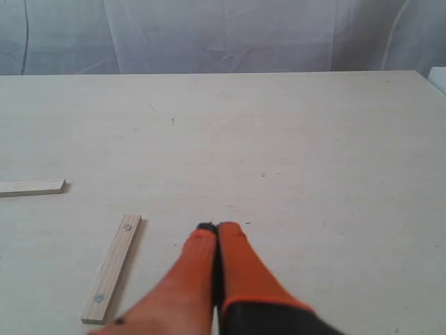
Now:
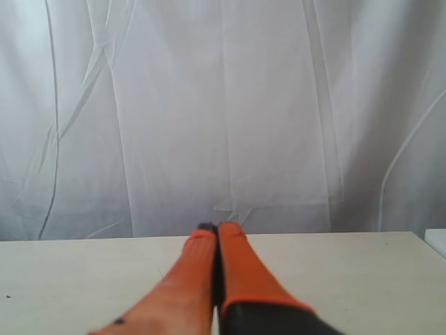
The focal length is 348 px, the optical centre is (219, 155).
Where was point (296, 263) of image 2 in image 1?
[292, 101]
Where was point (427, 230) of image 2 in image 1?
[432, 68]
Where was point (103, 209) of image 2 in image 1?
[85, 47]
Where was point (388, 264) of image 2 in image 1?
[387, 101]
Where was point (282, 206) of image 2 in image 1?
[281, 46]
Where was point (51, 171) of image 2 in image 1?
[19, 1]
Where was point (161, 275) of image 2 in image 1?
[153, 111]
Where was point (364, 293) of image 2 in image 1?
[360, 127]
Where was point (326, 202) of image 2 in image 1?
[330, 40]
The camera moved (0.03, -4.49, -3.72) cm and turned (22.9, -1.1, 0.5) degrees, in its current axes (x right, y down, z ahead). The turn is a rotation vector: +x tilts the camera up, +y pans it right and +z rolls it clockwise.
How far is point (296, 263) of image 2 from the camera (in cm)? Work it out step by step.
Same point in image 1: (292, 101)
Lens distortion: small
Corrected for the turn = (292, 101) rotated by (-22.9, 1.1, -0.5) degrees = (301, 242)
Parallax in y = 242 - 263 = -21 px
Pixels from centre = 242 - 155 = 87 px
Depth = (focal length * move down - pixels from centre * move ahead) / parallax = (348 * (-4.49) - 87 * (-3.72)) / (-21) = (-1562.52 - (-323.64)) / (-21) = -1238.88 / (-21) = 59.0 cm
